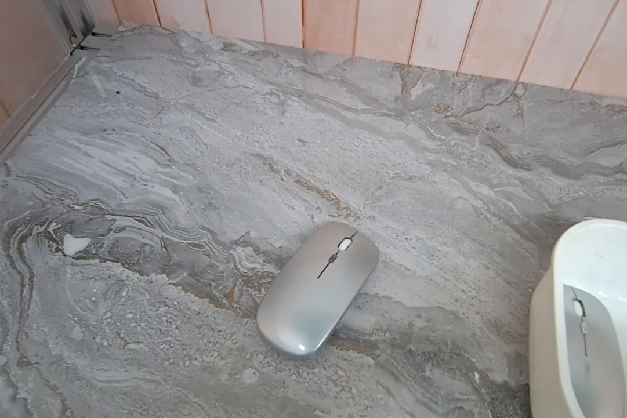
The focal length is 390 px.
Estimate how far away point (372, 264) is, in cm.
29.6
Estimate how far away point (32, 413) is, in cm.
24.2
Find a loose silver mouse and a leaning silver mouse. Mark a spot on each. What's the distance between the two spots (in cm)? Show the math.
Loose silver mouse: pixel (318, 291), depth ≈ 27.2 cm
Leaning silver mouse: pixel (594, 363), depth ≈ 25.5 cm
Difference in the image plane ≈ 18.8 cm
Depth difference = 27.2 − 25.5 = 1.7 cm
Straight-line distance = √(difference in the image plane² + depth difference²) = √(18.8² + 1.7²) = 18.9 cm
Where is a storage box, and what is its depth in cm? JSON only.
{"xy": [542, 355], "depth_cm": 24.2}
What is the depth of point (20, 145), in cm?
36.0
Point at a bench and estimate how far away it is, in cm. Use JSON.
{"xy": [166, 187], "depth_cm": 34.5}
